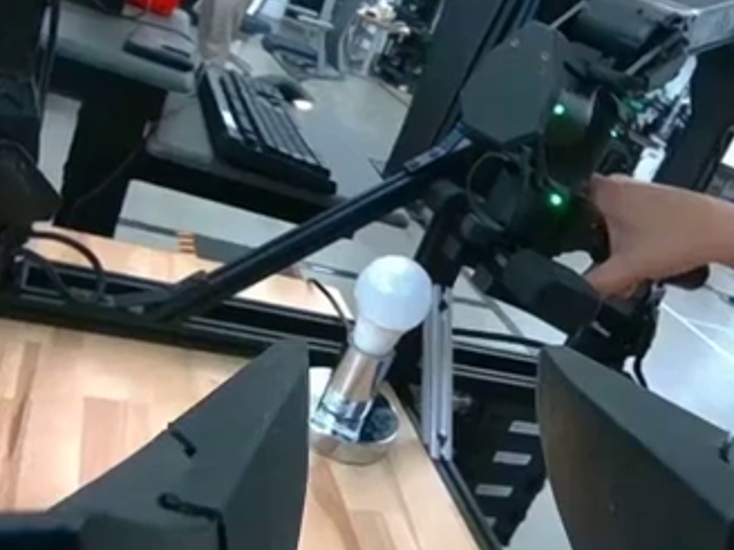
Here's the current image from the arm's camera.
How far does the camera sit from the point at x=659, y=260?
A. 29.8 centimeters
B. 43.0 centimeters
B
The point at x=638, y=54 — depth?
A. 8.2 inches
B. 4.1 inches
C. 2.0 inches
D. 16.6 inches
D
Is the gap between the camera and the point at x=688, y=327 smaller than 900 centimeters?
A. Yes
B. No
A
